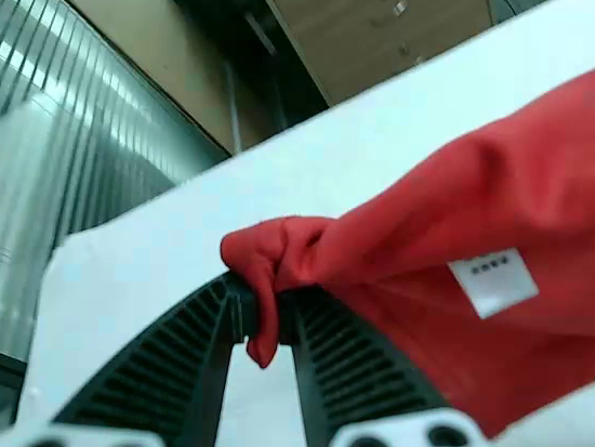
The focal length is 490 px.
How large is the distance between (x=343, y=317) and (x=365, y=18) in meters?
1.414

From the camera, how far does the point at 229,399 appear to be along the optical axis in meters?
0.436

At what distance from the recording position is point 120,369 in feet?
0.300

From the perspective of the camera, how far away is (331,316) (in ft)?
0.361

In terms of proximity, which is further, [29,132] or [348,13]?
[348,13]

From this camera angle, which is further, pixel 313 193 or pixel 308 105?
pixel 308 105

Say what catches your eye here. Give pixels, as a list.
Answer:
- white label (493, 280)

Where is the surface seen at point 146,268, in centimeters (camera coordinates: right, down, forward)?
(-18.0, 5.4, 58.1)

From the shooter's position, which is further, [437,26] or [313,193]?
[437,26]

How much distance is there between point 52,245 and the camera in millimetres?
803

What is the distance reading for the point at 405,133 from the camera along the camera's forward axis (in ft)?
1.662

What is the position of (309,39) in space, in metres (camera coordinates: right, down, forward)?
(0.036, -0.536, 1.414)

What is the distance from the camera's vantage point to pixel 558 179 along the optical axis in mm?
119

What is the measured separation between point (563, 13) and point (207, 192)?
0.431 meters

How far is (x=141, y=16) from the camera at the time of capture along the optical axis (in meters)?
1.495

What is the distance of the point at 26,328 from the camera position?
2.211ft

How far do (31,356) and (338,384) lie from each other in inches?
24.11

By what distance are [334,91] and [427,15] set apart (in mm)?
347
